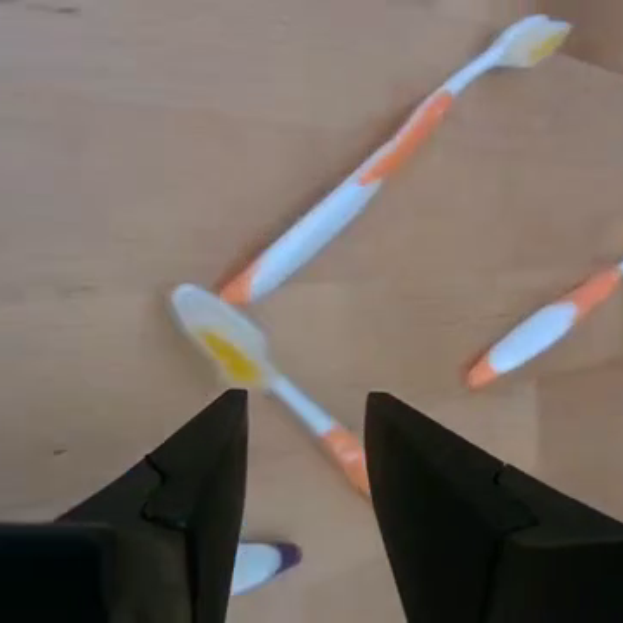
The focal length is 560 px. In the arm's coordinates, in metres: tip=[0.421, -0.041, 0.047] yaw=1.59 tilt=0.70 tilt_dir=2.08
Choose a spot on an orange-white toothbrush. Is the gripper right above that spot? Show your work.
Orange-white toothbrush: at (218, 327)
Where the gripper would land: (180, 383)
Gap right in the picture ≈ 0.010 m
Gap up in the picture ≈ 0.015 m
Picture right, in the arm's axes = (cos(yaw), sin(yaw)) = (cos(1.59), sin(1.59)) = (-0.019, 1.000)
Picture up, in the arm's axes = (-sin(yaw), cos(yaw)) = (-1.000, -0.019)
Move = gap right × picture right + gap up × picture up = 0.010 × (-0.019, 1.000) + 0.015 × (-1.000, -0.019) = (-0.015, 0.010) m
New position = tip + move = (0.421, -0.041) + (-0.015, 0.010) = (0.406, -0.031) m
Distance to move = √((-0.015)² + 0.010²) = 0.018 m
Lined up (within 0.02 m)? 0.018 < 0.02, so yes
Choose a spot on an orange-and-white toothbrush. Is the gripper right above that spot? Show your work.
Orange-and-white toothbrush: at (530, 40)
Where the gripper would land: (180, 383)
Gap right in the picture ≈ 0.147 m
Gap up in the picture ≈ 0.123 m
Picture right, in the arm's axes = (cos(yaw), sin(yaw)) = (cos(1.59), sin(1.59)) = (-0.019, 1.000)
Picture up, in the arm's axes = (-sin(yaw), cos(yaw)) = (-1.000, -0.019)
Move = gap right × picture right + gap up × picture up = 0.147 × (-0.019, 1.000) + 0.123 × (-1.000, -0.019) = (-0.126, 0.145) m
New position = tip + move = (0.421, -0.041) + (-0.126, 0.145) = (0.295, 0.104) m
Distance to move = √((-0.126)² + 0.145²) = 0.192 m
Lined up (within 0.02 m)? 0.192 ≥ 0.02, so no
